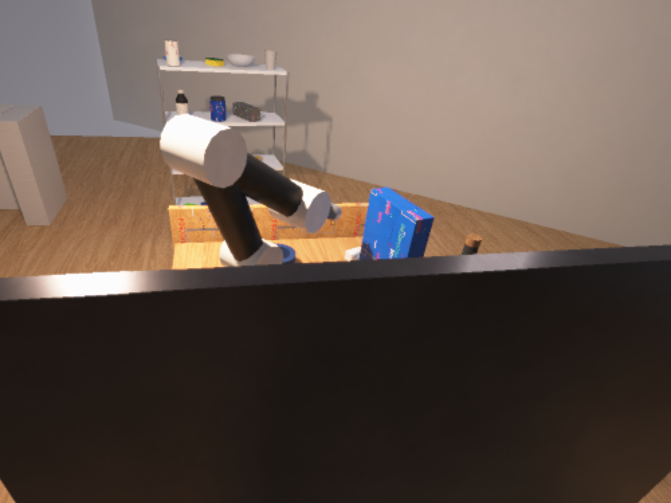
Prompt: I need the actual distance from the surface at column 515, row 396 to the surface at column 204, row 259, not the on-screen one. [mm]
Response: 1036 millimetres

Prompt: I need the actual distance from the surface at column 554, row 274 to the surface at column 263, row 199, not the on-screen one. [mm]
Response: 625 millimetres

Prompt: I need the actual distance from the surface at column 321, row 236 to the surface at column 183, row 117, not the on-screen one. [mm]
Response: 804 millimetres

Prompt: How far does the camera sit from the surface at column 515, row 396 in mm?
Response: 350 millimetres

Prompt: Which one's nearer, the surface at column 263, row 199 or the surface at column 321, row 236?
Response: the surface at column 263, row 199

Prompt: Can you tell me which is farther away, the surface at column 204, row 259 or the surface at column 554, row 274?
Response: the surface at column 204, row 259

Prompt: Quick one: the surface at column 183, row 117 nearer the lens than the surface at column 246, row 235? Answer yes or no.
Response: yes

